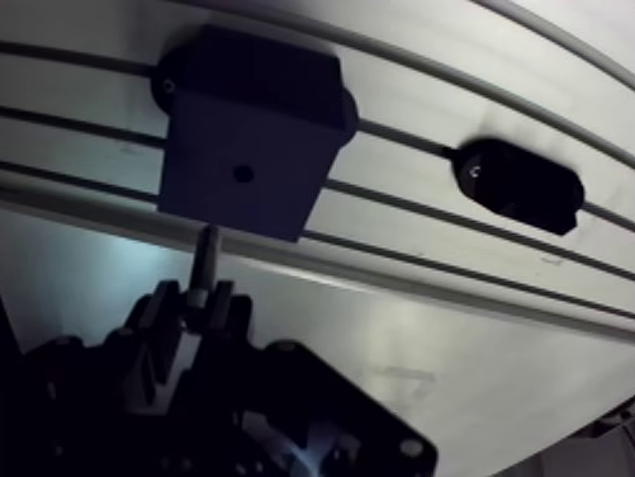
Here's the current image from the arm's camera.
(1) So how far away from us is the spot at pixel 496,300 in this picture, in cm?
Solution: 41 cm
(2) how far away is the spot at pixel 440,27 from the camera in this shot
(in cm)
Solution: 23 cm
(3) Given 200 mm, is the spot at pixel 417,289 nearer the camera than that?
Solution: no
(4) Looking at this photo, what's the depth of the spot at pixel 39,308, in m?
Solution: 0.41 m
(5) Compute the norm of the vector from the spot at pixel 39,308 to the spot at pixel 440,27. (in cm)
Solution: 42 cm
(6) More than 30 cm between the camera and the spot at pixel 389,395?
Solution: yes
